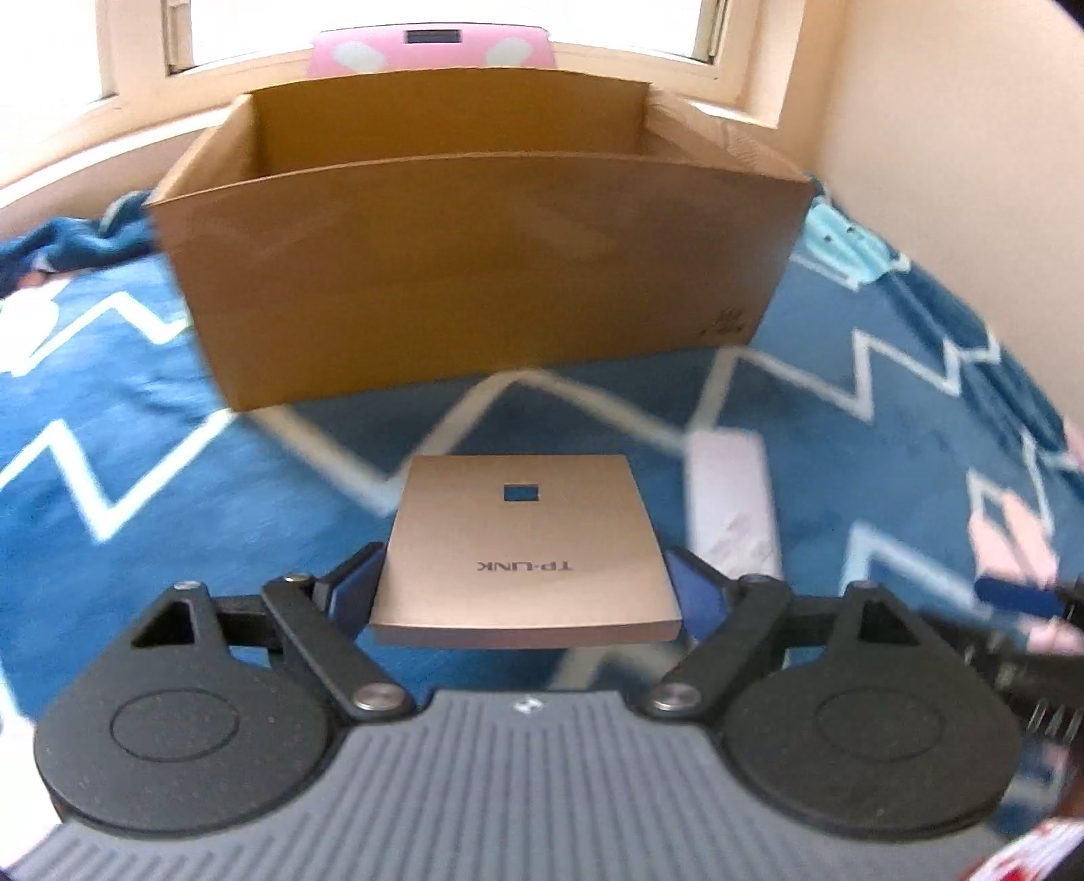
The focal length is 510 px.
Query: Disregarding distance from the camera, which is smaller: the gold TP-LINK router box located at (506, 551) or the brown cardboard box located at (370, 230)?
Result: the gold TP-LINK router box
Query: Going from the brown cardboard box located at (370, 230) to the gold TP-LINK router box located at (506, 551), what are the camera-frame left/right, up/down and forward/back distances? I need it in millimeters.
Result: right by 59 millimeters, down by 118 millimeters, back by 47 millimeters
